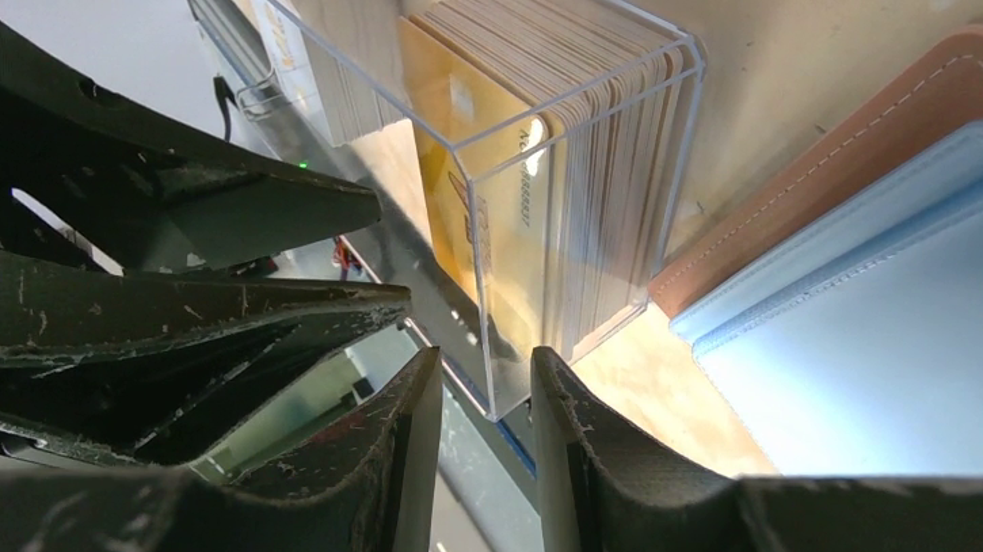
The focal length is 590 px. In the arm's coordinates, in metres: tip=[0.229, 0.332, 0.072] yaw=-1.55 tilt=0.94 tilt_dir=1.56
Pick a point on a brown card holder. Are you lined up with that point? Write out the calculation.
Brown card holder: pixel (974, 80)
Spot straight below the gripper: (494, 351)
Error right in the image ≈ 0.049 m
Error up in the image ≈ 0.085 m
Image right, in the arm's axes = (cos(yaw), sin(yaw)) = (cos(-1.55), sin(-1.55)) = (0.021, -1.000)
Image up, in the arm's axes = (-sin(yaw), cos(yaw)) = (1.000, 0.021)
Move = error right × image right + error up × image up = 0.049 × (0.021, -1.000) + 0.085 × (1.000, 0.021) = (0.086, -0.047) m
New position = tip + move = (0.229, 0.332) + (0.086, -0.047) = (0.315, 0.285) m
Length of the move = √(0.086² + (-0.047)²) = 0.098 m
Lined up (within 0.02 m)? 0.098 ≥ 0.02, so no
